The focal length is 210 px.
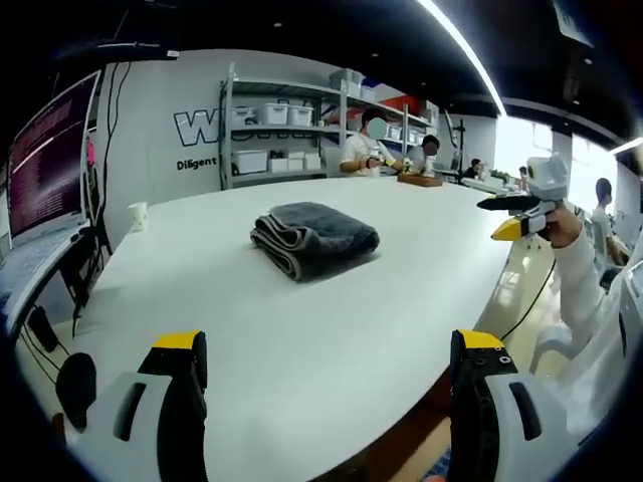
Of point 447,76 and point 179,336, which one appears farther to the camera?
point 447,76

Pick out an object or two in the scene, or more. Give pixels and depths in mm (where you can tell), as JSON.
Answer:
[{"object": "white table", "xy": [301, 331], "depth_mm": 217}, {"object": "screen", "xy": [44, 151]}, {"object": "paper cup", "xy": [137, 215]}, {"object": "folded towel", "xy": [313, 238], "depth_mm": 302}]

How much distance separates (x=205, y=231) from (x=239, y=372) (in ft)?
1.403

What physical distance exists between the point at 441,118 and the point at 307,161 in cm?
501.8

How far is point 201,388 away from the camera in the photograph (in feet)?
0.232

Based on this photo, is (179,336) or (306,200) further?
(306,200)

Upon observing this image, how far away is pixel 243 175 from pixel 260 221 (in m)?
2.145

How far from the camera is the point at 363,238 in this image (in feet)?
1.142

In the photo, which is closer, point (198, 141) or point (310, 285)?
point (310, 285)

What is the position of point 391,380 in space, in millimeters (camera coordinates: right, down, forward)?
(60, 127, 158)

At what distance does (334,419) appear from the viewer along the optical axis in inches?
4.89

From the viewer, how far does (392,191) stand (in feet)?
3.458

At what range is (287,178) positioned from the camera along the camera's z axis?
2.959 m

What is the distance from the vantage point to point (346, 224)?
1.211 ft

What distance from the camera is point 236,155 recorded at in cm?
217.3

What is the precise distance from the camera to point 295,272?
12.03 inches

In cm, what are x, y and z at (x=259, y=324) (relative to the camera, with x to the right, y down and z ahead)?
(-7.5, 9.5, 22.2)

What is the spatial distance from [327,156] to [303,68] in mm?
1967
